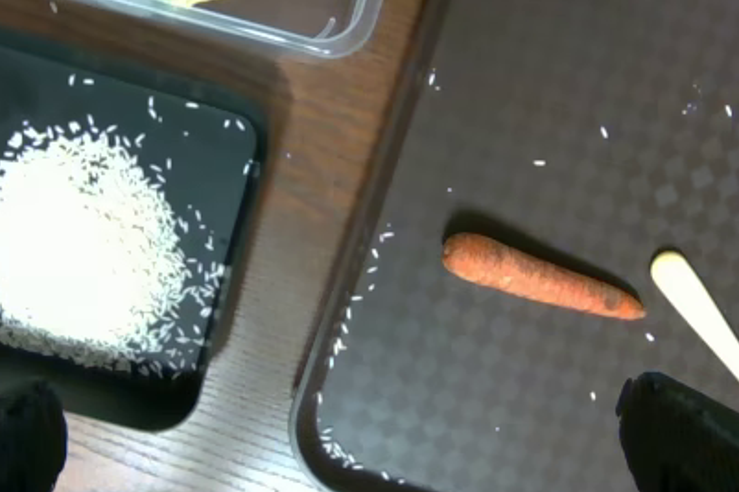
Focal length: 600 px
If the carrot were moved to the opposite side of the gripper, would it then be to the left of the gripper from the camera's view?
yes

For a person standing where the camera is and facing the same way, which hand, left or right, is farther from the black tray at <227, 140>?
right

